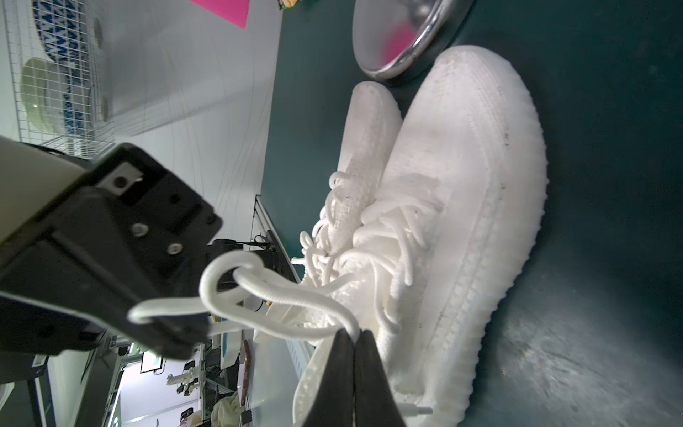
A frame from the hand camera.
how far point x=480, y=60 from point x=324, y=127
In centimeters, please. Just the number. 25.1
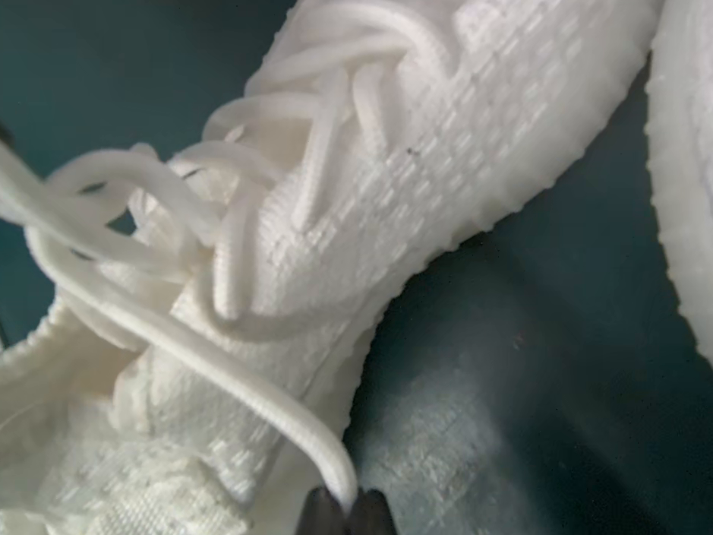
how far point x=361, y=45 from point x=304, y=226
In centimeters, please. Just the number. 4.0
